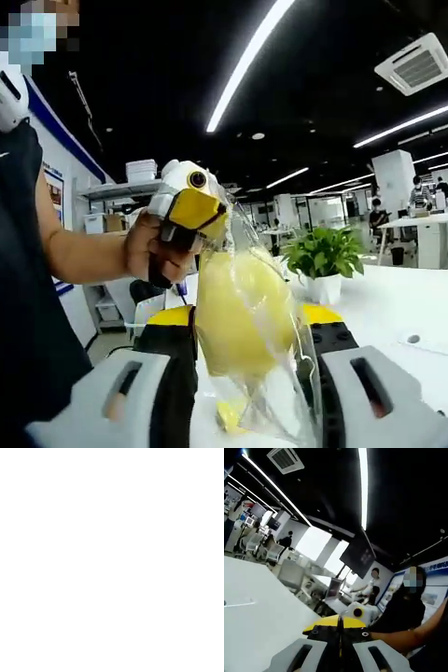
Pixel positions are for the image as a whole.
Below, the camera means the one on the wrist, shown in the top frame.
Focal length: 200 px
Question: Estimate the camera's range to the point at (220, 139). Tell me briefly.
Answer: Roughly 11.1 ft from the viewpoint.

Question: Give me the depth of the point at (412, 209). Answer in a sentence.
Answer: I'd estimate 8.5 ft.

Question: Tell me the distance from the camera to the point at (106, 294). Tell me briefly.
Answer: Roughly 8.0 ft.

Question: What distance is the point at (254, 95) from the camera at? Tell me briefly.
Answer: 7.2 ft from the camera.

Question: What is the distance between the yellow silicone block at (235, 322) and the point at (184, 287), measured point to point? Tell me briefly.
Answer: roughly 3.9 ft

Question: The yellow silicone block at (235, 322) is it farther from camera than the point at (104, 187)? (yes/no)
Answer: no

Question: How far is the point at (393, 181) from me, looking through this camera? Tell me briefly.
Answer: Depth: 12.1 ft.

